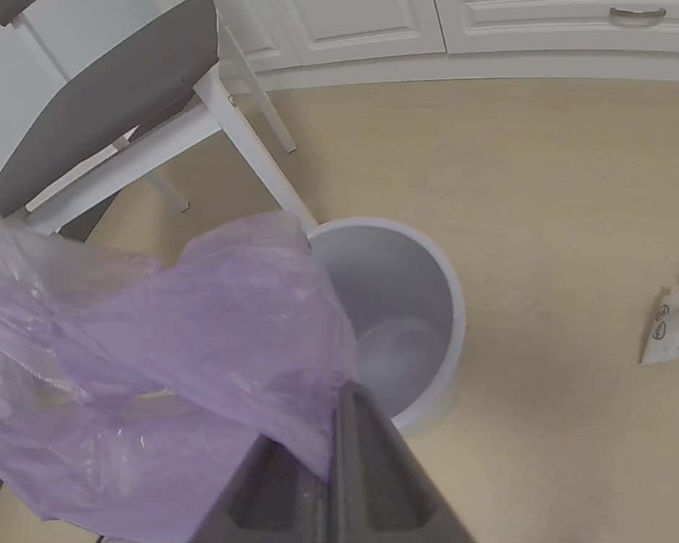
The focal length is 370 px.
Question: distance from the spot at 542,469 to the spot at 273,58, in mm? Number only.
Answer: 1076

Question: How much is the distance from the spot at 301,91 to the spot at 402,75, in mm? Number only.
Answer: 325

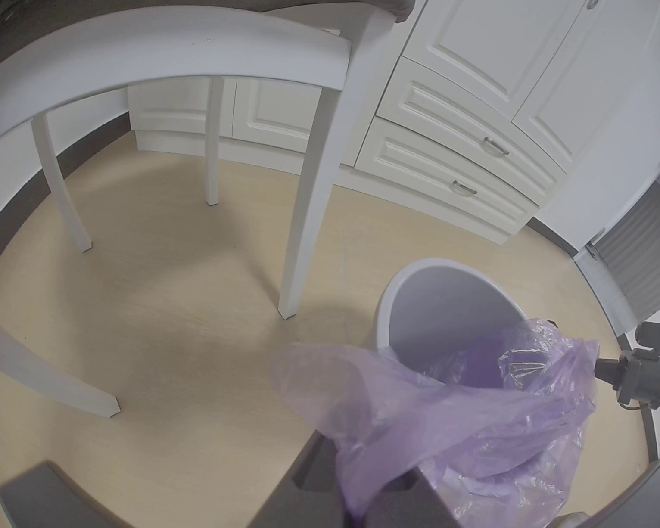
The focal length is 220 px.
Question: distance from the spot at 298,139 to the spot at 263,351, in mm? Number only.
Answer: 612

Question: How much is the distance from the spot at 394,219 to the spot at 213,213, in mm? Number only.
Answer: 546

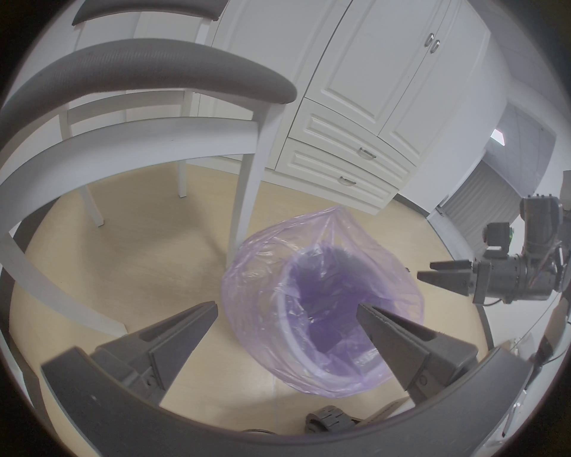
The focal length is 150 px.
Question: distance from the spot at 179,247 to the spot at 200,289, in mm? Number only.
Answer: 147

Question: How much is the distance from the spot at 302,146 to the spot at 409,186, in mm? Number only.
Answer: 1624

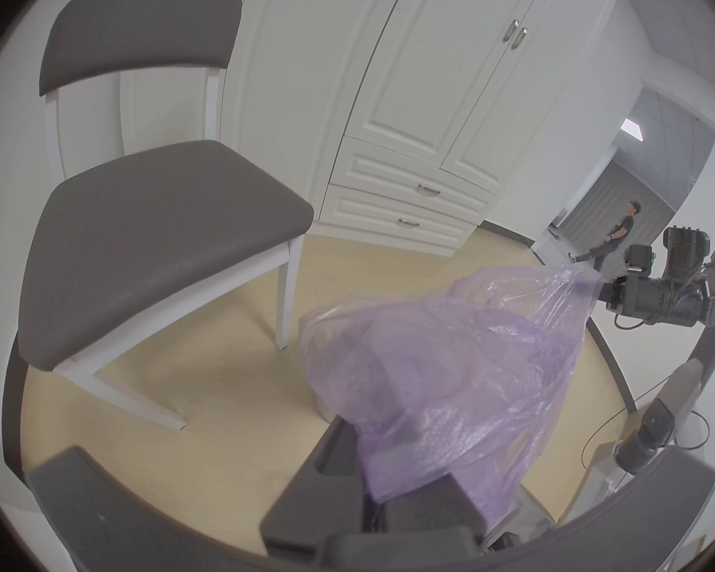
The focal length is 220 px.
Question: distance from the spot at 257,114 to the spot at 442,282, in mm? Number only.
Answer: 1030

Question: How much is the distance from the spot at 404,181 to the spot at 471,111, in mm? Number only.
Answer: 373

